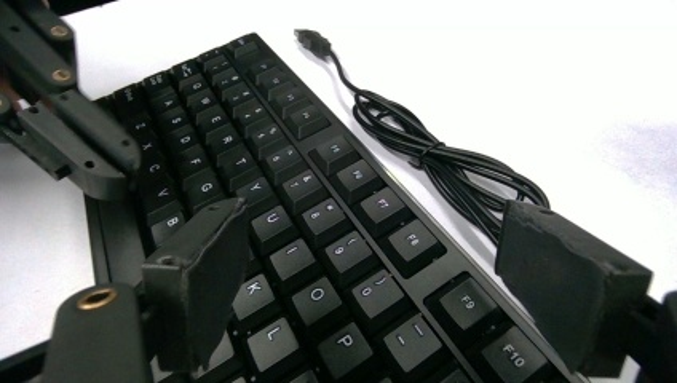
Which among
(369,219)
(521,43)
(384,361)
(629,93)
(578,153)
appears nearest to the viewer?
(384,361)

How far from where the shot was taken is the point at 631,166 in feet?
0.521

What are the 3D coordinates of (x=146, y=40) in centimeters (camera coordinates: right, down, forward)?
(-16.1, -12.8, 29.0)

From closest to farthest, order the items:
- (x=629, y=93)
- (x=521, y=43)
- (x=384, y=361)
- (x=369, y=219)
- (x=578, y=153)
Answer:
(x=384, y=361) < (x=369, y=219) < (x=578, y=153) < (x=629, y=93) < (x=521, y=43)

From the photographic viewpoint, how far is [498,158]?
17.1cm

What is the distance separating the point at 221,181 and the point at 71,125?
6.1 centimetres

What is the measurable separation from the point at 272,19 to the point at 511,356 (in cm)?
28.6

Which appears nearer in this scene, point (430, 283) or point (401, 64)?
point (430, 283)

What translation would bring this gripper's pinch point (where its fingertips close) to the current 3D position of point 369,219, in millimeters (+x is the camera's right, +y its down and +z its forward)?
(3, 2, 23)

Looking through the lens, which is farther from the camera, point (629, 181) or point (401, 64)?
point (401, 64)

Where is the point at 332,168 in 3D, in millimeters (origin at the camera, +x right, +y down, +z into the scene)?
(-2, -11, 155)

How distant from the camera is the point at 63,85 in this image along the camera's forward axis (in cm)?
13.3

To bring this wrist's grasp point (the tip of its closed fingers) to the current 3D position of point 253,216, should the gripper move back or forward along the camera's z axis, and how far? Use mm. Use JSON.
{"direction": "forward", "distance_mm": 33}

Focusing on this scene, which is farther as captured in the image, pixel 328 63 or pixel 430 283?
pixel 328 63

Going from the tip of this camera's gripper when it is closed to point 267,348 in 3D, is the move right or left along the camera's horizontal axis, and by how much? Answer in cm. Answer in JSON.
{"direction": "left", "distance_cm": 3.2}

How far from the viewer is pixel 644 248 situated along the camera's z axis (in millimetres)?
135

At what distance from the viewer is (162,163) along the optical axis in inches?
6.73

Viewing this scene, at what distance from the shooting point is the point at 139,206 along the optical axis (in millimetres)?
161

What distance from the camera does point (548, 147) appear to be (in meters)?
0.172

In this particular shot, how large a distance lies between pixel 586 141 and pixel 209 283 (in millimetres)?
186

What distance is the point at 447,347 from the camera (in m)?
0.107

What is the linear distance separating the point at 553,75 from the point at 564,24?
0.059m

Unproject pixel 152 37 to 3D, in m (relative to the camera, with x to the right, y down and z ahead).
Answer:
(-0.156, -0.132, 0.291)

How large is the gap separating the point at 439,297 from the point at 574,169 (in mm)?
102

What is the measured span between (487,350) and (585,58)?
198 mm

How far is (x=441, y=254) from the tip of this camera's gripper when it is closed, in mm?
35

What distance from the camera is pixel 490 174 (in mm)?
155
